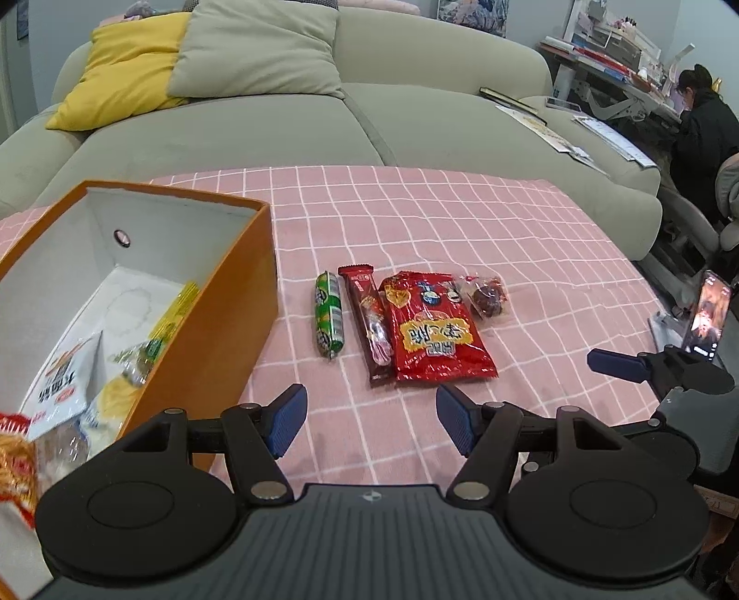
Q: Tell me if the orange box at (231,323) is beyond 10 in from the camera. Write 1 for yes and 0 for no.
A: 0
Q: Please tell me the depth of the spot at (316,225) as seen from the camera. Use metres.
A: 0.390 m from the camera.
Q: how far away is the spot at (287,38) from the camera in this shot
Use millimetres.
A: The depth is 674 mm.
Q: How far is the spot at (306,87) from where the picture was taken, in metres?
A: 0.711 m or so.
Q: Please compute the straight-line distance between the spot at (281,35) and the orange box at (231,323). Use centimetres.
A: Around 86.9 cm.
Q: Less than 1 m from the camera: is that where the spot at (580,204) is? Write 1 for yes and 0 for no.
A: 1
